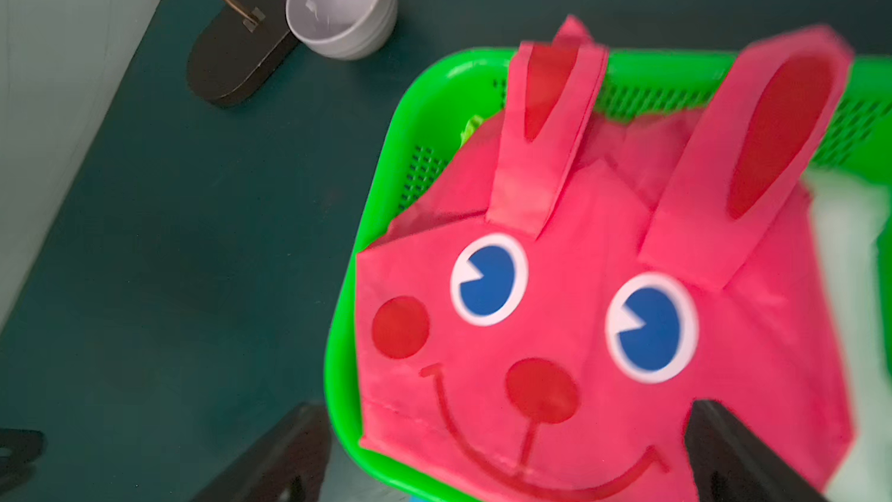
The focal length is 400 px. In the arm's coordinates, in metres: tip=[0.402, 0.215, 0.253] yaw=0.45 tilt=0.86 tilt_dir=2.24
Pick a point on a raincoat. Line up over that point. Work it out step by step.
Raincoat: at (593, 316)
Spot straight below the gripper: (567, 399)
Offset right in the picture ≈ 0.020 m
Offset up in the picture ≈ 0.045 m
Picture right, in the arm's axes = (cos(yaw), sin(yaw)) = (cos(0.45), sin(0.45)) = (0.900, 0.435)
Picture up, in the arm's axes = (-sin(yaw), cos(yaw)) = (-0.435, 0.900)
Move = offset right · picture right + offset up · picture up = 0.020 · (0.900, 0.435) + 0.045 · (-0.435, 0.900) = (-0.002, 0.049) m
Goal = tip + move = (0.402, 0.215) + (-0.002, 0.049) = (0.400, 0.264) m
Distance to move = √((-0.002)² + 0.049²) = 0.049 m
Lined up to begin with (within 0.02 m)? 0.049 ≥ 0.02, so no
